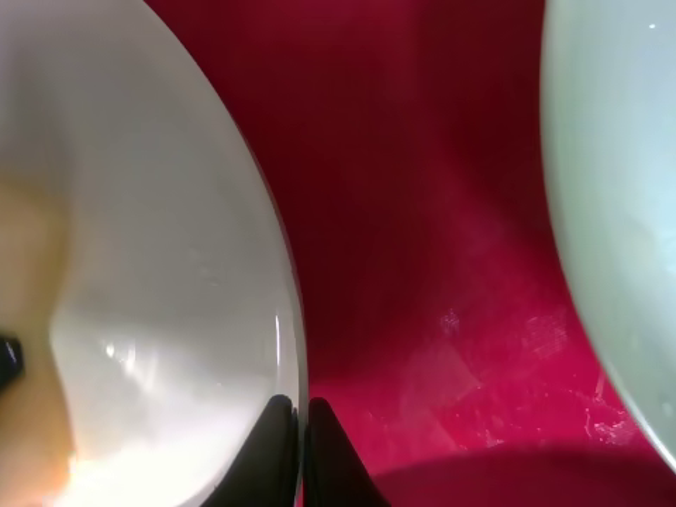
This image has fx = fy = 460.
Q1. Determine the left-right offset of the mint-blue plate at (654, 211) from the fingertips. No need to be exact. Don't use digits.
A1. right fifty-seven millimetres

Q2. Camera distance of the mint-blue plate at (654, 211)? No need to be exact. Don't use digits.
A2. seventy-two millimetres

